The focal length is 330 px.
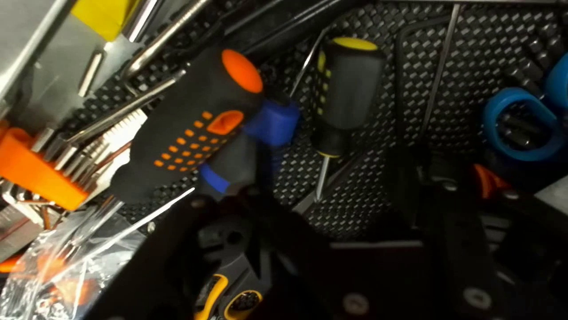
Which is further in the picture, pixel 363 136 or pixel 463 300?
pixel 363 136

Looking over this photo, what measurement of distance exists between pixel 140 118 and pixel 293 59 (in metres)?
0.102

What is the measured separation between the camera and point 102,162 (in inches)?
8.46

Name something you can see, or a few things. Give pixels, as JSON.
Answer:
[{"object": "stubby black-and-yellow screwdriver", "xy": [349, 86]}]

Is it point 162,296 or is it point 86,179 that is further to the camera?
point 86,179

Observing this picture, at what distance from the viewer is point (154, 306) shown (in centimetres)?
7.4

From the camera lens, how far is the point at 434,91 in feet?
0.700

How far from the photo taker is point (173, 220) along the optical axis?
0.341 feet

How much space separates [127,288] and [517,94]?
236 mm

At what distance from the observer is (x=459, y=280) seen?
0.072 meters

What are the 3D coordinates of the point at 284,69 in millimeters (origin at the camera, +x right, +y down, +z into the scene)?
(0, -56, 200)

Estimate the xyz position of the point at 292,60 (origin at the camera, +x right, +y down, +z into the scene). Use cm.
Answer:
(0.4, -6.1, 19.7)

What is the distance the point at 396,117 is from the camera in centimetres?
22.2

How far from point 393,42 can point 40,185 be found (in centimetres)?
23.2

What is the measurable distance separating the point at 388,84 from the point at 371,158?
0.188ft

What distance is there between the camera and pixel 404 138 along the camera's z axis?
23.1cm

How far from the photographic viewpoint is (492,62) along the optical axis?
0.679 feet

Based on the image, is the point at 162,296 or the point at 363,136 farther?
the point at 363,136
